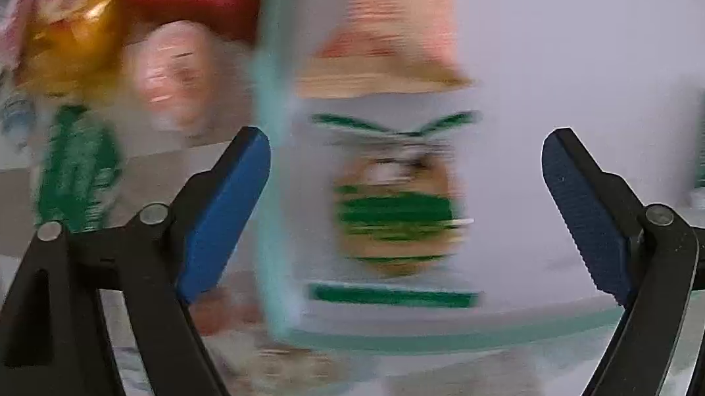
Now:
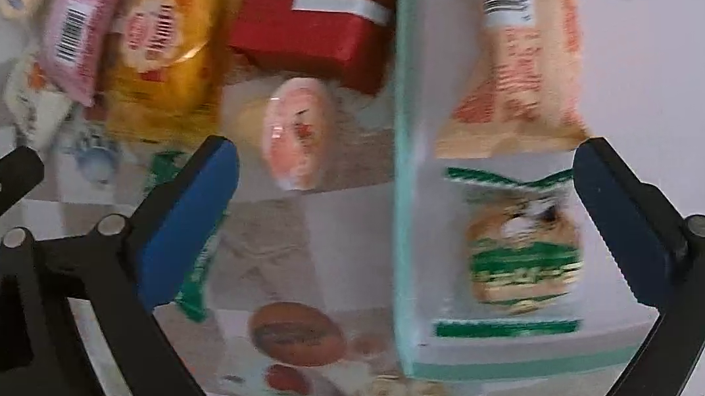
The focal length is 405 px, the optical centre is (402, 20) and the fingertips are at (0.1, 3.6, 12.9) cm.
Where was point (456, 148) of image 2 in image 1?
[319, 87]
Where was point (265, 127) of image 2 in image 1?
[147, 68]
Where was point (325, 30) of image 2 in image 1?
out of view
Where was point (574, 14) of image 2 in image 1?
out of view
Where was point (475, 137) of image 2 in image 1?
[339, 76]
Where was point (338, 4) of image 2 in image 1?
out of view
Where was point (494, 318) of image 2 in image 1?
[377, 282]
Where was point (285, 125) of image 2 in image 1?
[166, 65]
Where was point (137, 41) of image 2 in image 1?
out of view
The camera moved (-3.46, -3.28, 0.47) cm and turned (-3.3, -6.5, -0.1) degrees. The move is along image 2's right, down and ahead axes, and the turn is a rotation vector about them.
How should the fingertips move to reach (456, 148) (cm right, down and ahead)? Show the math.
In image 1: (319, 87)
Lens distortion: small
Corrected for the turn = (319, 87) rotated by (3.3, 6.5, 0.1) degrees = (366, 62)
Shift in x = 366 − 456 = -90 px
Pixels from centre = 366 − 402 = -36 px
Depth = (focal length × move right − pixels from centre × move ahead) / shift = (405 × (-3.46) − (-36) × 0.47) / (-90) = (-1401.3 − (-16.92)) / (-90) = -1384.38 / (-90) = 15.4 cm
Right of the camera ≈ 2.1 cm
Down from the camera ≈ 5.0 cm
From the fingertips = (right, down, depth) − fingertips = (2.1, 5.0, 15.4) − (0.1, 3.6, 12.9) = (2.0, 1.4, 2.5) cm
Would closing now pinch that exact spot? no
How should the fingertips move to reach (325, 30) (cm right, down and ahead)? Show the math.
In image 1: out of view, so can't triangulate
Estimated depth ≈ 17.2 cm
Right of the camera = (x − centre x) × depth / focal length = (325 − 402) × 17.2 / 405 = -3.3 cm
Down from the camera = (y − centre y) × depth / focal length = (30 − 20) × 17.2 / 405 = 0.4 cm
From the fingertips = (right, down, depth) − fingertips = (-3.3, 0.4, 17.2) − (0.1, 3.6, 12.9) = (-3.4, -3.2, 4.3) cm
Would closing now pinch that exact spot? no
